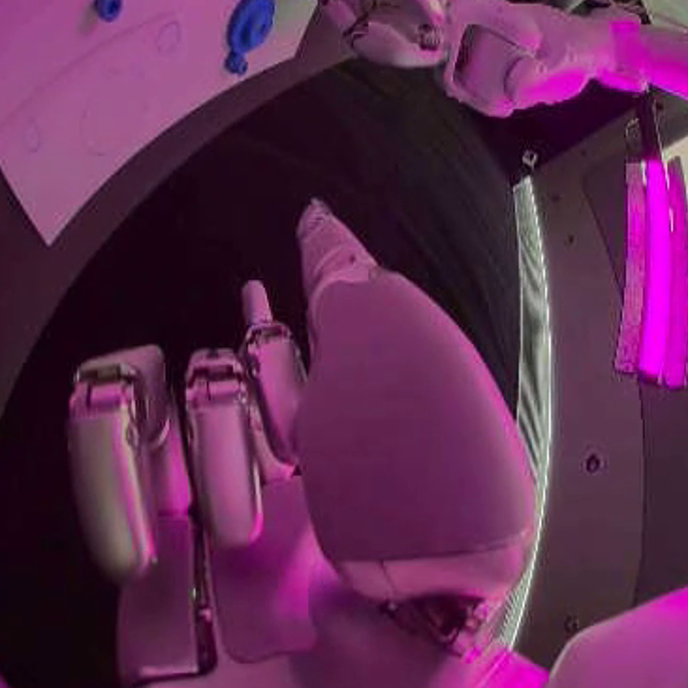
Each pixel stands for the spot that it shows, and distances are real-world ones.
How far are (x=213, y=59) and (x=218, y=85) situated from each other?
4.2 cm

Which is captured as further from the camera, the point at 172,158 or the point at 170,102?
the point at 172,158

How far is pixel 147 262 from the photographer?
0.243 meters

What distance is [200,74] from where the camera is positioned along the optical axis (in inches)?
6.60

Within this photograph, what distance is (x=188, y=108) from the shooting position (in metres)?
0.190

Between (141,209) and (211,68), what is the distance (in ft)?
0.512

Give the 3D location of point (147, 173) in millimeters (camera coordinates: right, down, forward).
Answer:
(-224, -153, 208)

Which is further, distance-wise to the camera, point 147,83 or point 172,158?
point 172,158

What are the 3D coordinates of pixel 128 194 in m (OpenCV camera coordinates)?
(-0.237, -0.129, 0.196)

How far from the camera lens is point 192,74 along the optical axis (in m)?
0.159

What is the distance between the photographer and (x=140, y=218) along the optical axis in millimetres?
227

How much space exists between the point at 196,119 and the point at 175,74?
102mm

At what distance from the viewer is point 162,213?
0.823 ft

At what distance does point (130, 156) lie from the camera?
15.6 cm

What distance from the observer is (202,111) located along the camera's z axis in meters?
0.231

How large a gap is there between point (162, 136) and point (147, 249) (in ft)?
0.360

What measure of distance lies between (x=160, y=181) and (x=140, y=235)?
64 millimetres

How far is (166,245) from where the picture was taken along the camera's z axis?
26.1 centimetres

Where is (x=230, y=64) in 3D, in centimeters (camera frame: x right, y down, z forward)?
(-12.0, -23.9, 18.7)

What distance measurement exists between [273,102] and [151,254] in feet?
1.056
